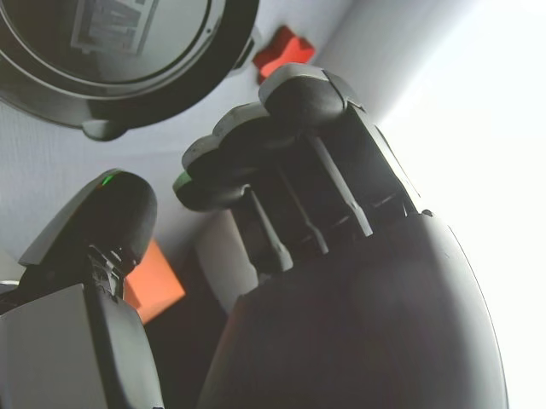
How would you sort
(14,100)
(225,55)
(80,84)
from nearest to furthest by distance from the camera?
(14,100) < (80,84) < (225,55)

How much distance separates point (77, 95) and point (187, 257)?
0.436 metres

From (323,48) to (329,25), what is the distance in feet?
0.076

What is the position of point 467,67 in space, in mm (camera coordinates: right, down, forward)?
(154, -126, 237)

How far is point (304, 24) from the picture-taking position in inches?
9.24

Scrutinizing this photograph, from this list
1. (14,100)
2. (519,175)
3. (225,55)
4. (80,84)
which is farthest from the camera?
(519,175)

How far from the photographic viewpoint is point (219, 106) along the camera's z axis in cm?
25.4

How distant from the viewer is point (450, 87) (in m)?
0.251

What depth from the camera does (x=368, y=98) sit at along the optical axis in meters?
0.283

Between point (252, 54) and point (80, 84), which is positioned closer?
point (80, 84)

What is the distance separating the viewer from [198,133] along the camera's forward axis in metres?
0.267

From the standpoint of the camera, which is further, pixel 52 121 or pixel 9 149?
pixel 9 149

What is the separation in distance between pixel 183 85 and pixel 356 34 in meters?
0.170

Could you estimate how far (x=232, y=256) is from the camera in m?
0.475

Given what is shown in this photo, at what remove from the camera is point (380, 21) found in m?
0.248

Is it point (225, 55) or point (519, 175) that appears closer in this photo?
point (225, 55)

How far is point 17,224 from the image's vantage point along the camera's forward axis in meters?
0.227

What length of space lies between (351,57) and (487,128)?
0.471ft

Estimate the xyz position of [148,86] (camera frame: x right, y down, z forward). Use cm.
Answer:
(-9.7, -8.7, 19.0)

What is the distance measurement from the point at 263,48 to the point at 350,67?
0.096m

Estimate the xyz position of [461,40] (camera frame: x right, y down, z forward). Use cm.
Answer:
(14.6, -14.5, 23.0)

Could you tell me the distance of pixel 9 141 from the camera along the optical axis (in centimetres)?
16.8

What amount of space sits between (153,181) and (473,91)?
31.8cm
